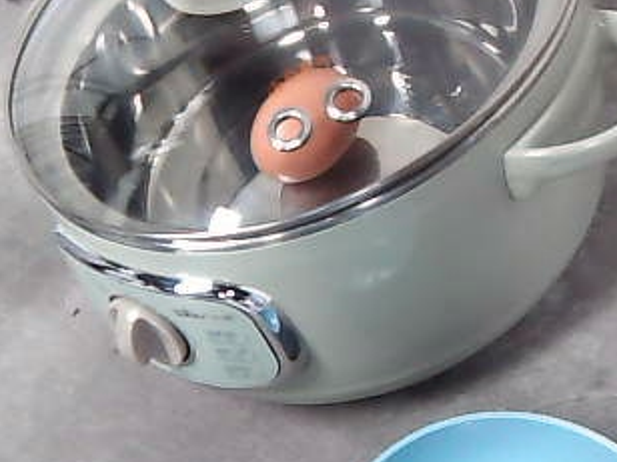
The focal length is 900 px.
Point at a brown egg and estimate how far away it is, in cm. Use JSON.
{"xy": [297, 141], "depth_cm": 33.2}
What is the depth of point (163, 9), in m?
0.432
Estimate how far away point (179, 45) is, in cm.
44.4
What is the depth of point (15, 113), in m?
0.409
